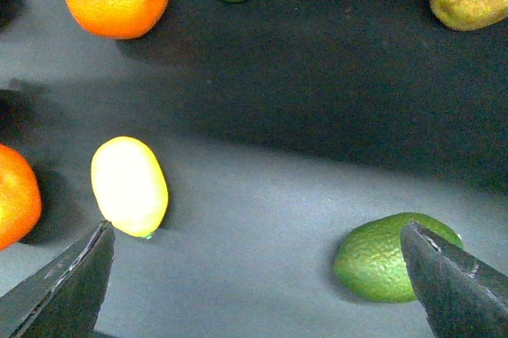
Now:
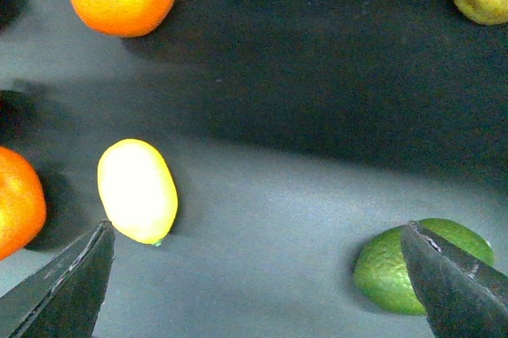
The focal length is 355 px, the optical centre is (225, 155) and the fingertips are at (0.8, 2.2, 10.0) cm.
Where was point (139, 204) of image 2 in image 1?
[130, 198]
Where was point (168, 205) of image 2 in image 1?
[158, 199]
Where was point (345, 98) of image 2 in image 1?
[329, 99]
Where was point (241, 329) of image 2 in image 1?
[228, 319]
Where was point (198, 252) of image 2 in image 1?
[187, 245]
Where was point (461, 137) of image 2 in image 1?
[437, 137]
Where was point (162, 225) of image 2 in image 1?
[153, 219]
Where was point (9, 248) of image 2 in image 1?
[4, 241]
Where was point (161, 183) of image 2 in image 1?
[152, 178]
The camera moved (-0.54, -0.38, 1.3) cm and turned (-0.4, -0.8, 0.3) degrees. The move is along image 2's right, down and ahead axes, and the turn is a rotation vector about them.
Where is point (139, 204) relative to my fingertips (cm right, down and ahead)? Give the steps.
Same point in image 1: (130, 198)
Lens distortion: small
Without the rotation = (130, 198) rotated by (0.4, 0.8, -0.3) degrees = (136, 196)
Parallax in y = 196 - 204 = -8 px, too small to triangulate
Estimated depth: about 24.5 cm
Right of the camera = (x - centre x) * depth / focal length = (139 - 225) * 24.5 / 355 = -5.9 cm
Down from the camera = (y - centre y) * depth / focal length = (204 - 155) * 24.5 / 355 = 3.4 cm
From the fingertips = (right, down, depth) - fingertips = (-5.9, 3.4, 24.5) - (0.8, 2.2, 10.0) = (-6.7, 1.2, 14.5) cm
Would closing now pinch that exact spot? no
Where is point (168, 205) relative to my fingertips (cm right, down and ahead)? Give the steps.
Same point in image 1: (158, 199)
Lens distortion: small
Without the rotation = (158, 199) rotated by (0.4, 0.8, -0.3) degrees = (163, 197)
Parallax in y = 197 - 205 = -8 px, too small to triangulate
Estimated depth: about 25.6 cm
Right of the camera = (x - centre x) * depth / focal length = (168 - 225) * 25.6 / 355 = -4.1 cm
Down from the camera = (y - centre y) * depth / focal length = (205 - 155) * 25.6 / 355 = 3.6 cm
From the fingertips = (right, down, depth) - fingertips = (-4.1, 3.6, 25.6) - (0.8, 2.2, 10.0) = (-4.9, 1.4, 15.6) cm
Would closing now pinch that exact spot? no
